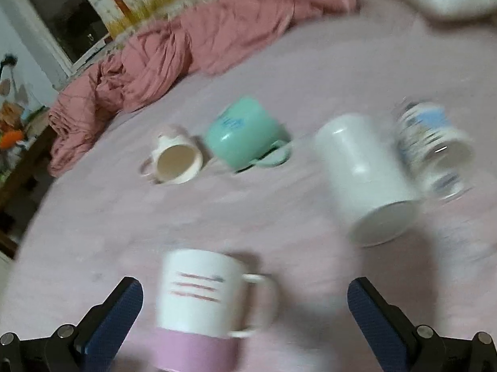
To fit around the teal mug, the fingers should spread 10.5 cm.
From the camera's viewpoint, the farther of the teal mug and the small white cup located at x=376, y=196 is the teal mug.
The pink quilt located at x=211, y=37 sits 76.7 cm from the camera.
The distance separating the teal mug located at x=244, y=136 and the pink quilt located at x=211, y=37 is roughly 71.8 cm.
